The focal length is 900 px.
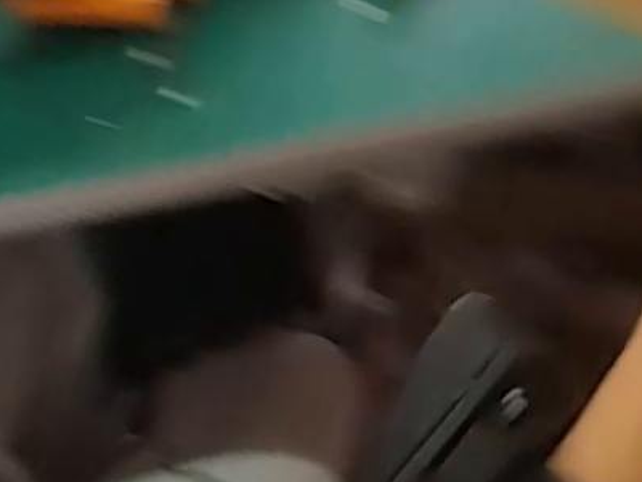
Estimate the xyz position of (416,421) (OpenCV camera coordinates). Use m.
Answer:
(0.029, 0.056, 0.277)

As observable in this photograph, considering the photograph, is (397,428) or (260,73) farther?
(260,73)

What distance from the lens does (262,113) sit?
517 millimetres

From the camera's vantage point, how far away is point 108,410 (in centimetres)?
78.9

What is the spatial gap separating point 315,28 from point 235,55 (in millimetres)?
52

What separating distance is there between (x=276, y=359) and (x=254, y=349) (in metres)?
0.02

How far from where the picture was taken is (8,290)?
0.61m

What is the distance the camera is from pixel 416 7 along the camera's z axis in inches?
17.84

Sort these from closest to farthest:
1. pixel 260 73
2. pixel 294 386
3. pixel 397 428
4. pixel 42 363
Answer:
pixel 397 428 < pixel 260 73 < pixel 42 363 < pixel 294 386

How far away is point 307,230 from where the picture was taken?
43.09 inches

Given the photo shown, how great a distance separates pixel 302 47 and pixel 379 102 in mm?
51

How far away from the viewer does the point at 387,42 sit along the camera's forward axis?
1.513ft

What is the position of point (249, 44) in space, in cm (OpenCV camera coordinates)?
(-3.9, -10.7, 49.1)

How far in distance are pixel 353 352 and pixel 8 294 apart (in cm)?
30.6

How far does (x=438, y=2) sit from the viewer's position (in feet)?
1.48

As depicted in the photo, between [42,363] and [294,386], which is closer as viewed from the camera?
[42,363]

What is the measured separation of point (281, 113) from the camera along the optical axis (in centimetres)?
51.6

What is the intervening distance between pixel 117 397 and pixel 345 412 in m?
0.22

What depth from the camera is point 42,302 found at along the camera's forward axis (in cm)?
66.3

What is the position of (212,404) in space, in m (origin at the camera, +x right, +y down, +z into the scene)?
(-0.088, 0.132, 0.733)

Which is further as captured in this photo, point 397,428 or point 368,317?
point 368,317

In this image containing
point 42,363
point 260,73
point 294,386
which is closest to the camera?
point 260,73

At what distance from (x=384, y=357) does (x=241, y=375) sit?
0.412 feet
